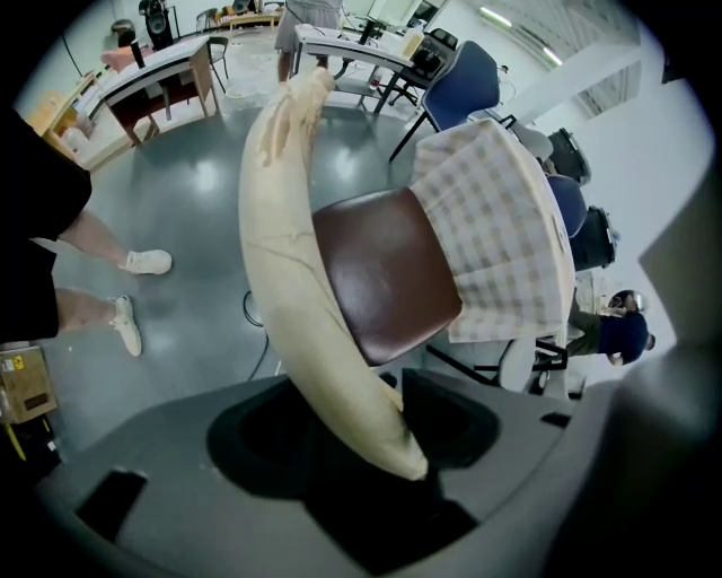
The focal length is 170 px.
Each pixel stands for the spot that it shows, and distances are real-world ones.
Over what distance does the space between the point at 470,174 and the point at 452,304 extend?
387 millimetres

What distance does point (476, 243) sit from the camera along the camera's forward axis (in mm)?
459

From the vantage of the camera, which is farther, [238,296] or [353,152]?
[353,152]

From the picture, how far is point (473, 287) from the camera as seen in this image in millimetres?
522

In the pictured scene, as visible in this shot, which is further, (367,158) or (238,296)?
(367,158)

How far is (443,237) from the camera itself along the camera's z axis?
1.853ft

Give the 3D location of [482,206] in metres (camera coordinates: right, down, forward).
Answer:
(0.363, -0.241, 0.401)

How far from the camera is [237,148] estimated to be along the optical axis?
637 mm

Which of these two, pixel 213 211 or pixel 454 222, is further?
pixel 213 211

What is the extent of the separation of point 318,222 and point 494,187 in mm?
474

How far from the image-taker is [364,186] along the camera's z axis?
850 millimetres

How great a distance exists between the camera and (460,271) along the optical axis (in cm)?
54.9

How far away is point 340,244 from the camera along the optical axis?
0.343 meters

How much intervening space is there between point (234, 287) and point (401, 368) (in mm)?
873

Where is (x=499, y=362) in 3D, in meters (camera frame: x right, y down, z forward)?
(0.550, 0.288, 0.516)

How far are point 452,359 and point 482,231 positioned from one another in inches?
23.36

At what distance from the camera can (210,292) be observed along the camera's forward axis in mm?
577
